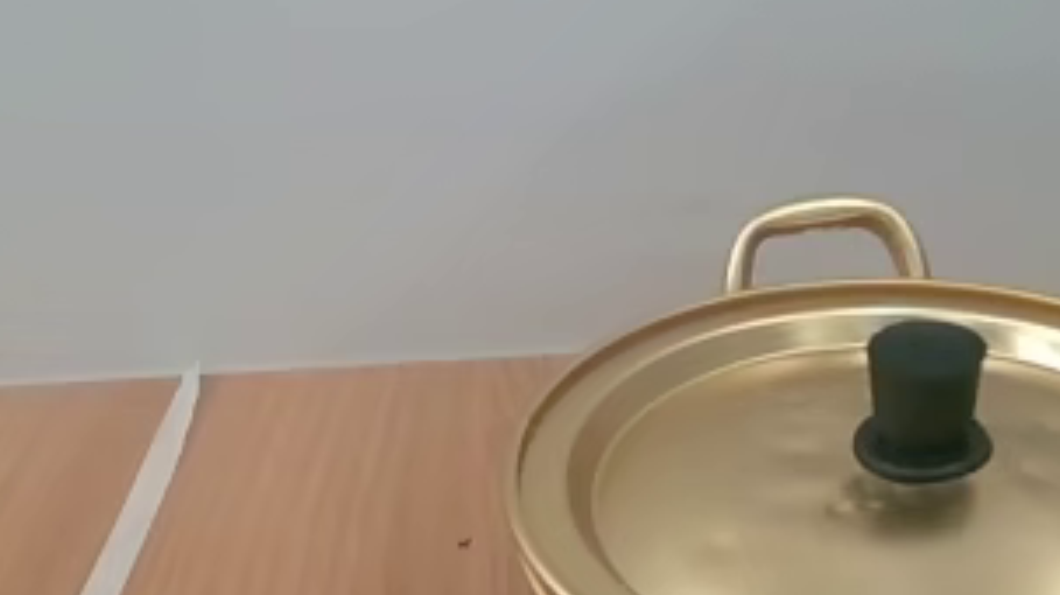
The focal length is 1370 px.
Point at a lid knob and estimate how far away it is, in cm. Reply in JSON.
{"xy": [921, 435], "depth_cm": 27.1}
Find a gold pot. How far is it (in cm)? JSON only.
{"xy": [946, 579], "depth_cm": 24.9}
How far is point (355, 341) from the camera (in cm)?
49.8
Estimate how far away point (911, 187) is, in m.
0.462
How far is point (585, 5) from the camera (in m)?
0.432
